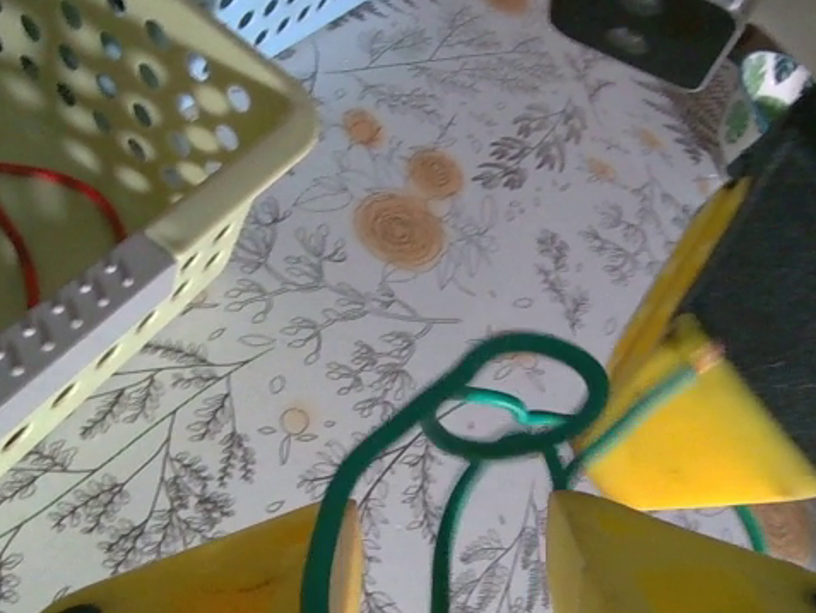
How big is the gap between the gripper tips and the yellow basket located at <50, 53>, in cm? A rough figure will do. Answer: approximately 20 centimeters
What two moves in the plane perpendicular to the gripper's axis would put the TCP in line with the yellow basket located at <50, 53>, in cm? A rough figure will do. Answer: left 13 centimeters, then up 5 centimeters
